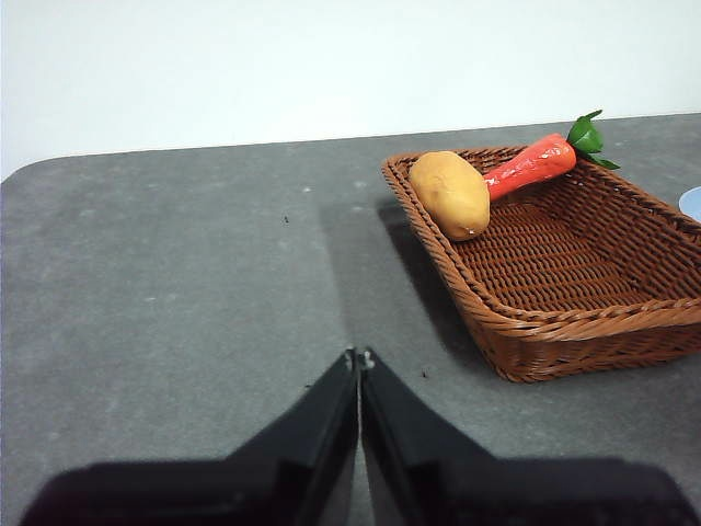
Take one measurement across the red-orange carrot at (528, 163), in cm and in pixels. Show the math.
Physical span ≈ 3.2 cm
Opposite edges: (523, 150), (535, 181)
Span in the image = √((535 - 523)² + (181 - 150)²) = 33 px
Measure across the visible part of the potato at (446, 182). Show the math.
Physical span ≈ 8.8 cm
Opposite edges: (425, 153), (482, 231)
Span in the image = √((482 - 425)² + (231 - 153)²) = 97 px
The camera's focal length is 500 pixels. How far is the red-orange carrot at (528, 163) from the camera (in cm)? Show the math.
Depth = focal length · physical span / span in the image = 500 · 3.2 / 33 = 48.5 cm
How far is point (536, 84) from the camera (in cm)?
78.6
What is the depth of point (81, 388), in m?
0.305
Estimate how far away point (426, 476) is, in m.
0.063
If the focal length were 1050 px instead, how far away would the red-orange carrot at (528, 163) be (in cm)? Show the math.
Depth = focal length · physical span / span in the image = 1050 · 3.2 / 33 = 101.8 cm
